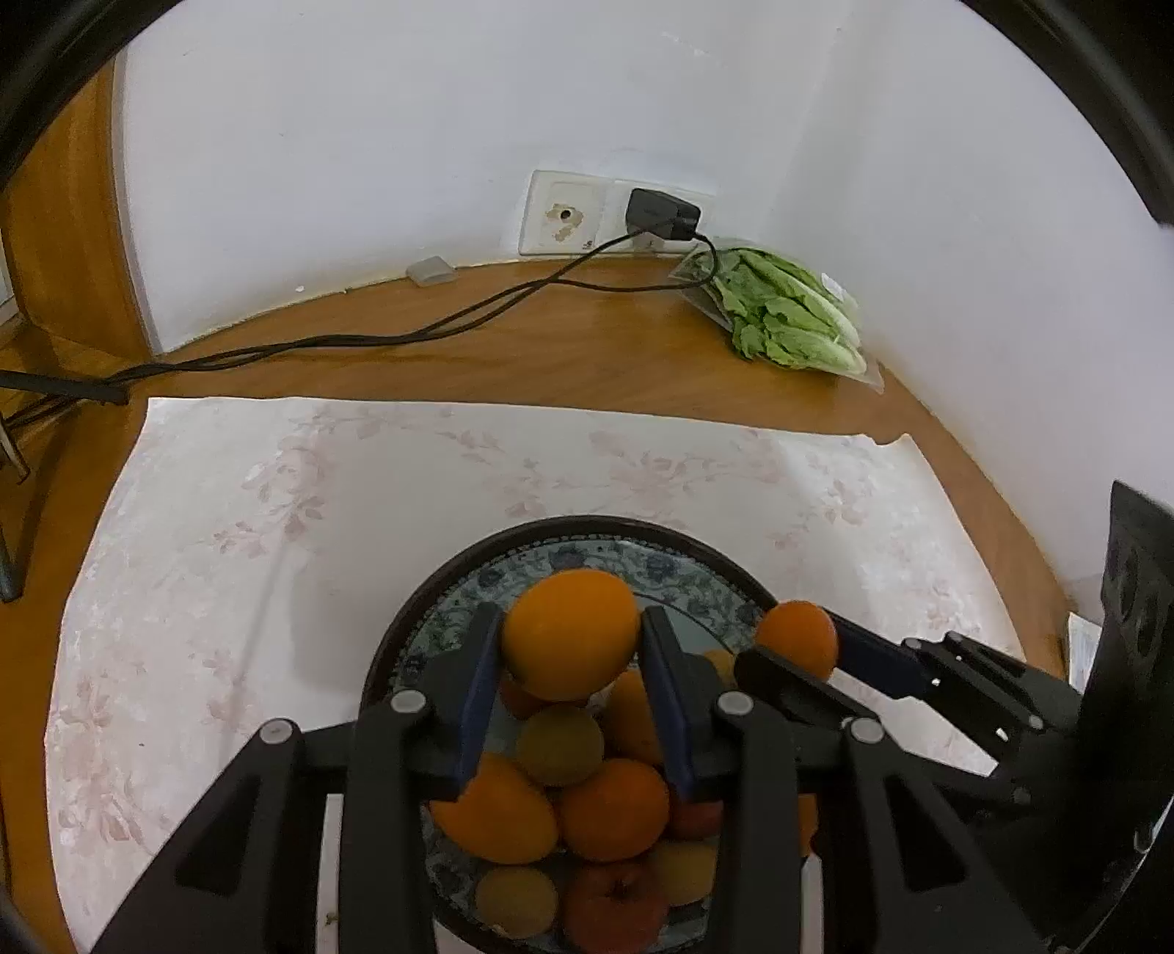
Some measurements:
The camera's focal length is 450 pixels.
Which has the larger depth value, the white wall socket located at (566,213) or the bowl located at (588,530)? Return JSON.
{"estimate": "white wall socket"}

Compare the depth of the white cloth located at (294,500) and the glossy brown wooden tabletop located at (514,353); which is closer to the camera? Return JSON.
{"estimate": "white cloth"}

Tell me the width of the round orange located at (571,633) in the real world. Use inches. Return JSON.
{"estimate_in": 1.4}

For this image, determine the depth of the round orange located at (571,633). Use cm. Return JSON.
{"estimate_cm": 10.2}

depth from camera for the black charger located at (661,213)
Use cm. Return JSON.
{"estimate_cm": 36.8}

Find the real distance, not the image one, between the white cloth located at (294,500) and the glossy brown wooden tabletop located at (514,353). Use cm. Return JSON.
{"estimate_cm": 17.2}

